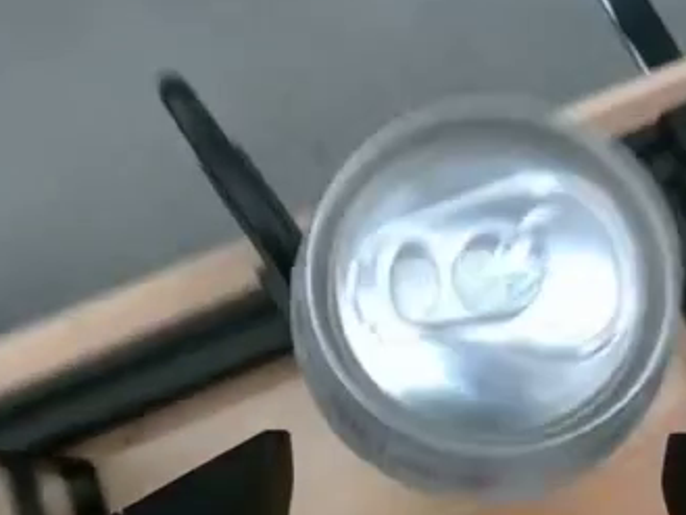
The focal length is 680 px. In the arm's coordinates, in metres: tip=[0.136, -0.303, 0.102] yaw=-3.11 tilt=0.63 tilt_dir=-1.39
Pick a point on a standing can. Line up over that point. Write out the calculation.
Standing can: at (486, 290)
Where the gripper would land: (483, 461)
Error right in the image ≈ 0.001 m
Error up in the image ≈ 0.028 m
Image right, in the arm's axes = (cos(yaw), sin(yaw)) = (cos(-3.11), sin(-3.11)) = (-1.000, -0.032)
Image up, in the arm's axes = (-sin(yaw), cos(yaw)) = (0.032, -1.000)
Move = error right × image right + error up × image up = 0.001 × (-1.000, -0.032) + 0.028 × (0.032, -1.000) = (0.000, -0.028) m
New position = tip + move = (0.136, -0.303) + (0.000, -0.028) = (0.136, -0.331) m
Distance to move = √(0.000² + (-0.028)²) = 0.028 m
Lined up before moving (within 0.02 m)? 0.028 ≥ 0.02, so no
